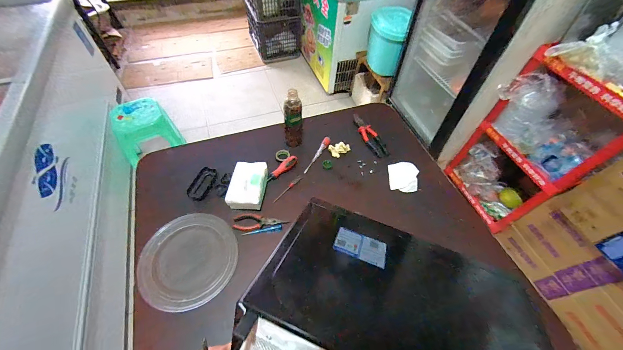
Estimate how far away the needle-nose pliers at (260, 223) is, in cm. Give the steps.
Edge pixels: (233, 221), (288, 222)
True size across the view ≈ 15.9 cm
Apparent size = sqrt((288 - 233)^2 + (222 - 221)^2) = 55 px
Focal length ≈ 260 px
Distance from the camera = focal length * true size / apparent size = 260 * 15.9 / 55 = 75.2 cm
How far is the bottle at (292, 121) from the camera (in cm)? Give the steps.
Edge pixels: (292, 88), (293, 147)
True size across the view ≈ 19.2 cm
Apparent size = sqrt((293 - 292)^2 + (147 - 88)^2) = 59 px
Distance from the camera = focal length * true size / apparent size = 260 * 19.2 / 59 = 84.6 cm
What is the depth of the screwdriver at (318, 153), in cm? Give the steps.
Edge pixels: (327, 136), (305, 173)
True size across the view ≈ 14.9 cm
Apparent size = sqrt((327 - 305)^2 + (173 - 136)^2) = 43 px
Distance from the camera = focal length * true size / apparent size = 260 * 14.9 / 43 = 90.1 cm
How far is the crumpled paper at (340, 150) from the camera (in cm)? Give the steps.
Edge pixels: (331, 155), (349, 144)
True size across the view ≈ 7.3 cm
Apparent size = sqrt((349 - 331)^2 + (155 - 144)^2) = 21 px
Distance from the camera = focal length * true size / apparent size = 260 * 7.3 / 21 = 90.4 cm
